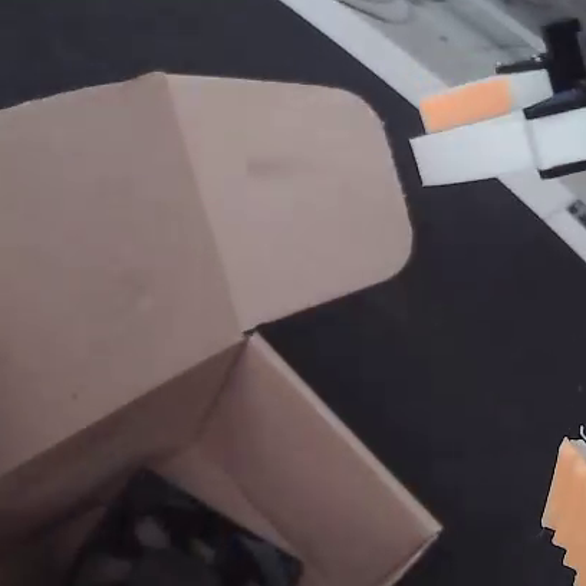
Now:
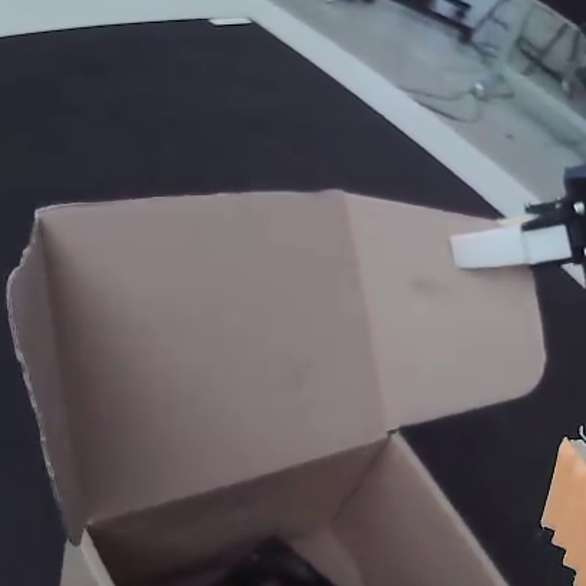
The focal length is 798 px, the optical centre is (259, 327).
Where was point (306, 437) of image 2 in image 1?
[152, 342]
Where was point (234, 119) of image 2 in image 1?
[129, 18]
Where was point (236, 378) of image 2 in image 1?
[69, 280]
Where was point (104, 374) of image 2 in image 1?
out of view
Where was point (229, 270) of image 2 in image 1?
[60, 165]
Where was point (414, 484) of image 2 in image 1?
[278, 393]
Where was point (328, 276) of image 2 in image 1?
[176, 168]
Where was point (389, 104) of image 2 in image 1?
[297, 0]
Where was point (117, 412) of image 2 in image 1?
out of view
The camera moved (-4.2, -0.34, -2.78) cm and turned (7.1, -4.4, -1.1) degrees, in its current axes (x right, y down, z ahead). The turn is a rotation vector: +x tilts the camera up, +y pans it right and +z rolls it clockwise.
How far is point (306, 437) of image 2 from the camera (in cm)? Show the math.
Same point in image 1: (152, 342)
Lens distortion: small
Without the rotation = (152, 342) rotated by (-7.1, 4.4, 1.1) degrees = (212, 440)
Shift in x = 212 - 306 = -94 px
Pixels from centre = 212 - 259 = -47 px
Depth = (focal length · move right - pixels from centre · move ahead) / shift = (798 · (-4.2) - (-47) · (-2.78)) / (-94) = (-3351.6 - 130.66) / (-94) = -3482.26 / (-94) = 37.0 cm
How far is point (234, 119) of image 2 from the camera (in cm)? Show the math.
Same point in image 1: (129, 18)
Lens distortion: too large to triangulate
Depth ≈ 80.6 cm
